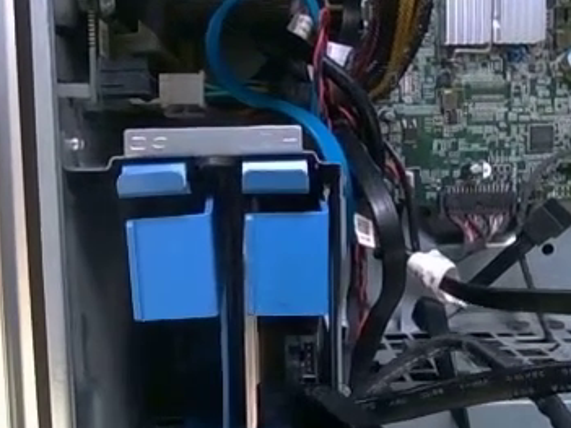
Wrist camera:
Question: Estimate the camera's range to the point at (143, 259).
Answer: About 15.8 cm

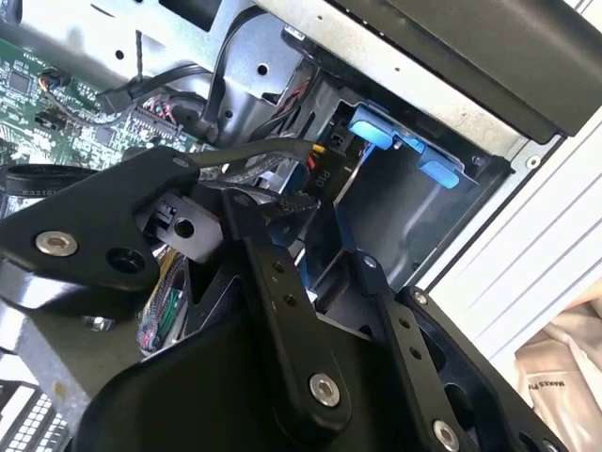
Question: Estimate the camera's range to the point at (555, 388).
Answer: About 54.2 cm

